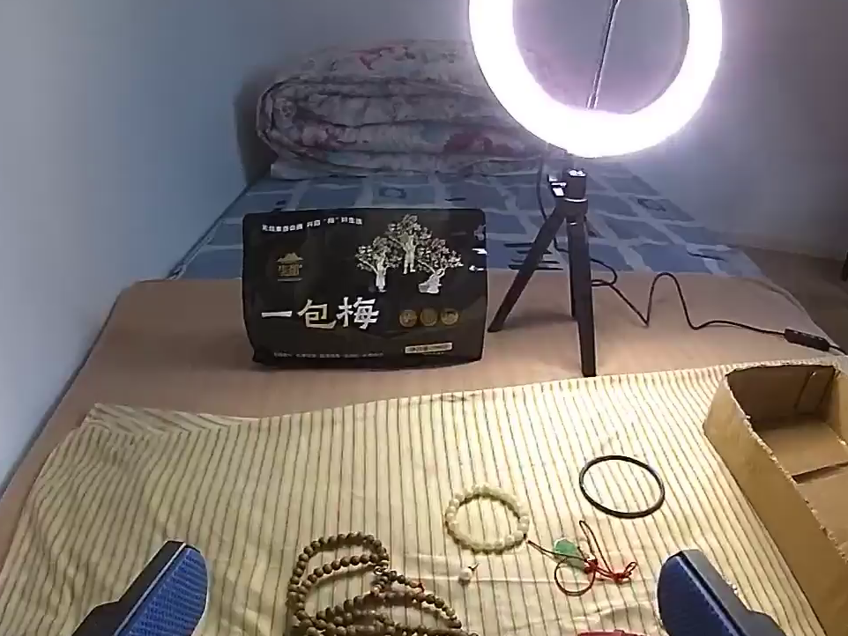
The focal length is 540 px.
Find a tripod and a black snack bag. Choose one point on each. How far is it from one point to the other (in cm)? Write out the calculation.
Tripod: pixel (569, 211), depth ≈ 48.8 cm
Black snack bag: pixel (339, 286), depth ≈ 50.0 cm
Difference across the image ≈ 23.1 cm
Depth difference = 50.0 - 48.8 = 1.2 cm
Distance = √(difference across the image² + depth difference²) = √(23.1² + 1.2²) = 23.1 cm
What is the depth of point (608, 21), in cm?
37.8
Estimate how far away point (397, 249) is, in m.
0.501
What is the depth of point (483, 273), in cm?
50.9
